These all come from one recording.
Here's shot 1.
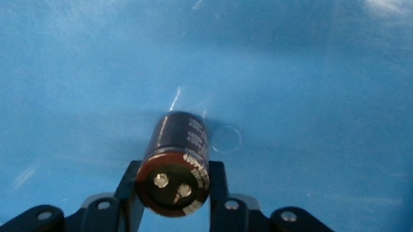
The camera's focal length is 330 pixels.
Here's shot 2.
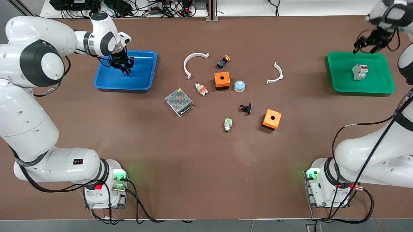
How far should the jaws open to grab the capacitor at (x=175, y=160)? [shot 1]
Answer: Roughly 0.027 m.
